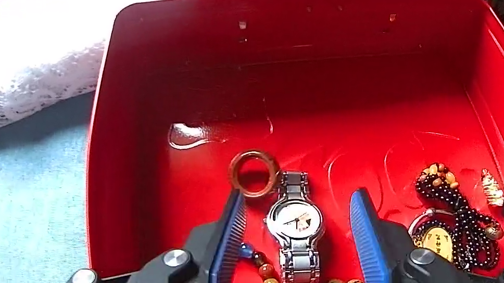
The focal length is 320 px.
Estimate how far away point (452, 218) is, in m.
0.175
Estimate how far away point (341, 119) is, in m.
0.210
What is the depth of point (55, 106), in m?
0.185
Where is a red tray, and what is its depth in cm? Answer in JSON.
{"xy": [356, 85], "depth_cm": 22.6}
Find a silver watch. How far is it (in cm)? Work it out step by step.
Pixel: (293, 219)
Edge pixels: (268, 230), (324, 230)
Apparent size = 324 - 268 = 56 px
Actual size ≈ 2.8 cm
Distance from the camera = focal length · actual size / apparent size = 320 · 2.8 / 56 = 16.0 cm
